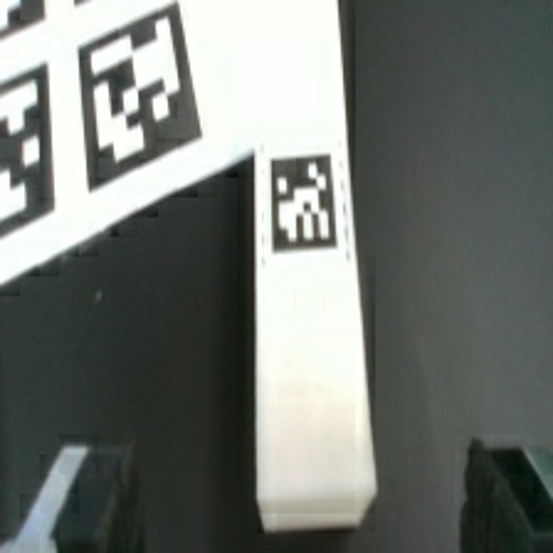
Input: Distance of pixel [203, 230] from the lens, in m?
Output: 0.156 m
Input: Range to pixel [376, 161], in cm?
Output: 16.2 cm
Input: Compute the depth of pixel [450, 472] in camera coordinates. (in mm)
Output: 129 mm
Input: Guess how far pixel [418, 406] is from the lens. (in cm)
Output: 13.5 cm
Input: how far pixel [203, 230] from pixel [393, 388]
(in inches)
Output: 3.1 in
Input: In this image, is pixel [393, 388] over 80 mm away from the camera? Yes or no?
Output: Yes
